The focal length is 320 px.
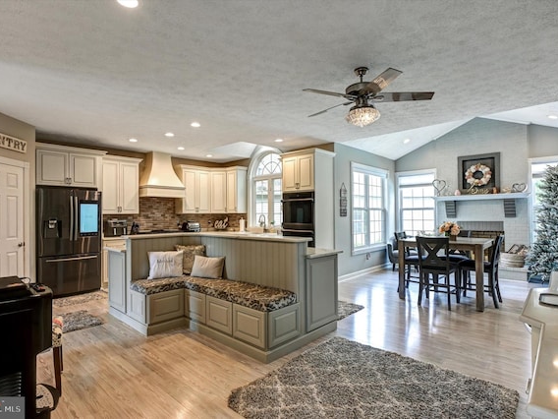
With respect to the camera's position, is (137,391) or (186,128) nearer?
(137,391)

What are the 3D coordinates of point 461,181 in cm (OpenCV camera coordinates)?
(410, -63, 738)

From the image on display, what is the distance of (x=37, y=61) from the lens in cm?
269

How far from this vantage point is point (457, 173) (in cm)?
744

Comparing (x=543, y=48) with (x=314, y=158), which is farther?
(x=314, y=158)

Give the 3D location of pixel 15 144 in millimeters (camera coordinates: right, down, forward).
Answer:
(-3633, -899, 4360)

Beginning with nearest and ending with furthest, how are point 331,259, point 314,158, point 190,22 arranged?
point 190,22 < point 331,259 < point 314,158

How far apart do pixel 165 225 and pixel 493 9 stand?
273 inches

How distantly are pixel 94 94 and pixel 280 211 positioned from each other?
4.53m

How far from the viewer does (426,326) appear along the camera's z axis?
3.89m

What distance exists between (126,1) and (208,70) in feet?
3.45

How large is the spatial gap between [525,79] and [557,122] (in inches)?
156

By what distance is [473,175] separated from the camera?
7.24 m

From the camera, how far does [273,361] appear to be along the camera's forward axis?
9.85 feet

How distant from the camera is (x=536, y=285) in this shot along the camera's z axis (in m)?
5.92

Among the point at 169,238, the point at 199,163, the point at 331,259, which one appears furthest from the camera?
the point at 199,163

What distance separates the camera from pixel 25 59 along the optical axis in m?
2.65

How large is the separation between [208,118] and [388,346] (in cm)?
357

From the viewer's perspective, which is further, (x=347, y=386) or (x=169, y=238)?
(x=169, y=238)

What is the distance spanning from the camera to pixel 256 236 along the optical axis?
3.82m

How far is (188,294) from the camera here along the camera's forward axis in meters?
3.91

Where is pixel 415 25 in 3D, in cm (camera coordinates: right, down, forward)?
(93, -126, 224)

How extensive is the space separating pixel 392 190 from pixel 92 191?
263 inches
